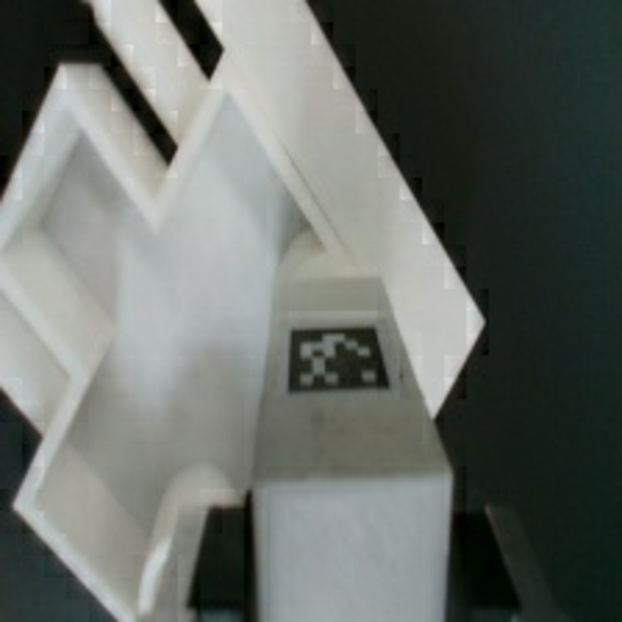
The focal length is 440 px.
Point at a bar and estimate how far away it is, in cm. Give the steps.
Pixel: (348, 445)
Endpoints: (259, 440), (437, 440)
Span in the image = 437 - 259 = 178 px
Actual span ≈ 2.9 cm
Depth = focal length * actual span / span in the image = 440 * 2.9 / 178 = 7.2 cm
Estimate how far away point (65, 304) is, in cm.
14.1
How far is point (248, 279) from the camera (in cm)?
16.0
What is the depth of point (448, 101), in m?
0.158
